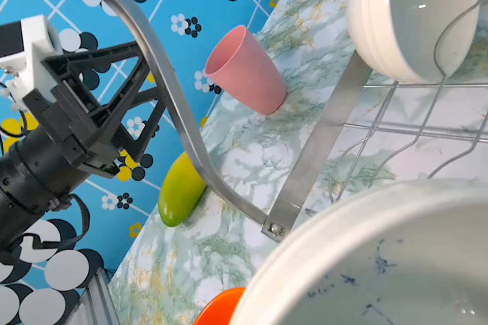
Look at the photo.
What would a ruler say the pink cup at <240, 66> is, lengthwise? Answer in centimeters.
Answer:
12.1
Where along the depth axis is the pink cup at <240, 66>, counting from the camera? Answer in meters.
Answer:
0.432
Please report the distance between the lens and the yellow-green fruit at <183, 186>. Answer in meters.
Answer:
0.495
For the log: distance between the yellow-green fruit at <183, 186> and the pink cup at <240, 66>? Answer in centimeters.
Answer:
17.9
